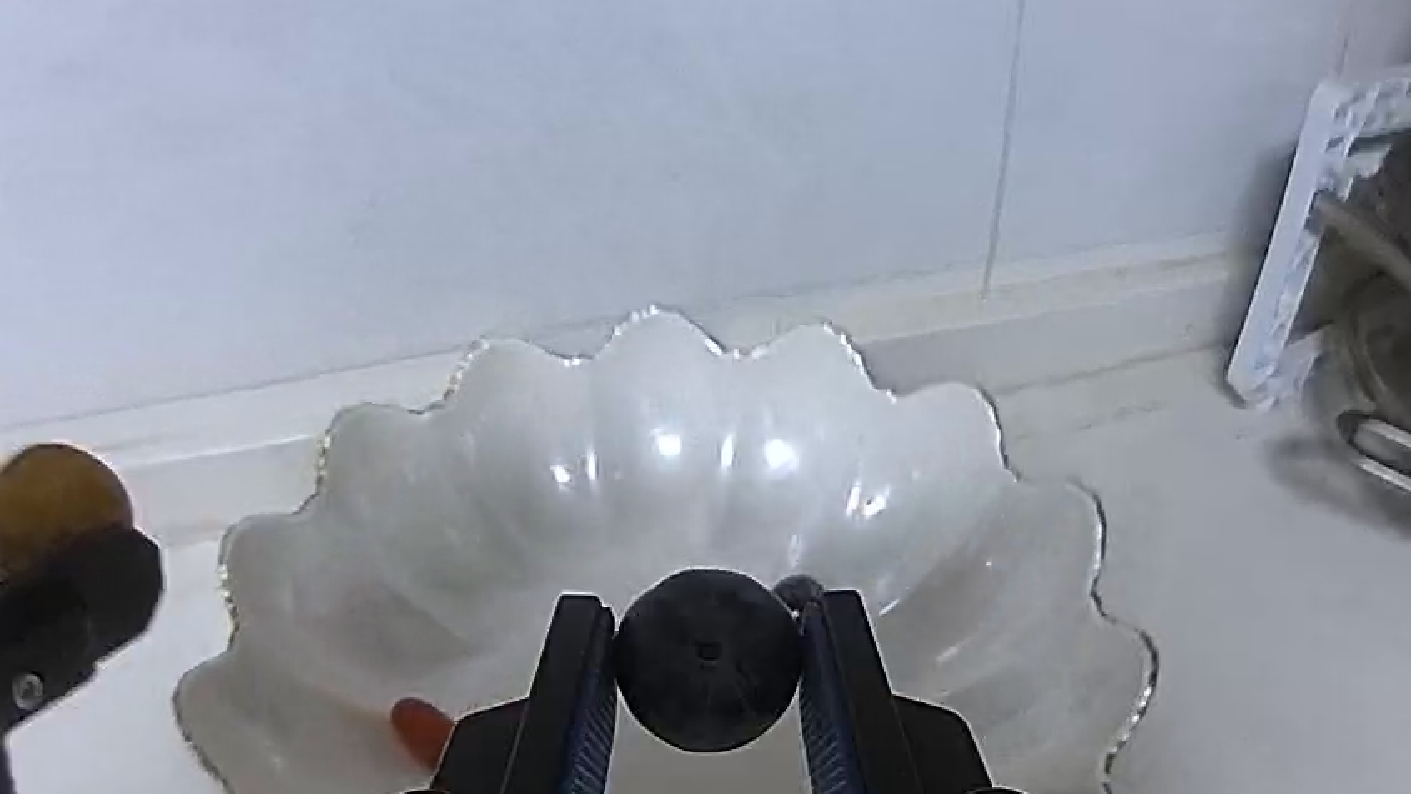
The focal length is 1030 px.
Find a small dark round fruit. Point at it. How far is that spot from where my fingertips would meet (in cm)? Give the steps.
Where the fingertips would meet: pixel (716, 630), depth: about 12.9 cm
Small dark round fruit: pixel (706, 658), depth: about 11.8 cm
Forward = object depth - fingertip depth = 11.8 - 12.9 = -1.1 cm
Right of the fingertips: about -0.1 cm
Down from the fingertips: about 0.0 cm
Straight-line distance = sqrt(forward^2 + right^2 + down^2) = sqrt((-1.1)^2 + (-0.1)^2 + 0.0^2) = 1.1 cm
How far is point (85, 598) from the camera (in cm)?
12.5
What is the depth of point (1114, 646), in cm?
27.6
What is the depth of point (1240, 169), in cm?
43.7
